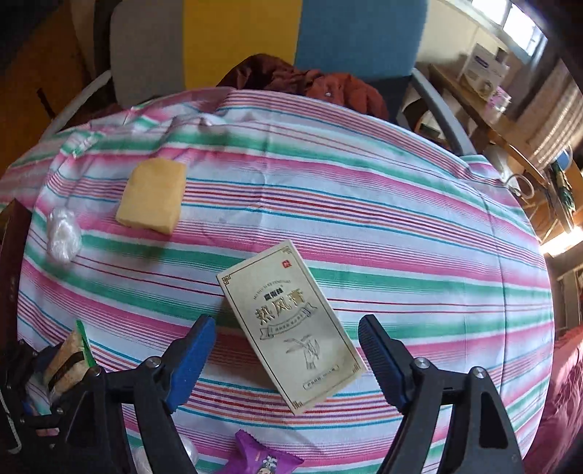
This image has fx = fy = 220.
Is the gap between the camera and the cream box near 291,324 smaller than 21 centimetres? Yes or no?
yes
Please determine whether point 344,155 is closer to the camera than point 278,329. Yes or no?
no
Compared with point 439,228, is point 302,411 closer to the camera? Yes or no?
yes
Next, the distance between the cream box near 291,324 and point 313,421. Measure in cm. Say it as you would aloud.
ten centimetres
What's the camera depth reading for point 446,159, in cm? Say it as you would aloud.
twenty-six centimetres
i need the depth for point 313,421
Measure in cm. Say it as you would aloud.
fourteen centimetres
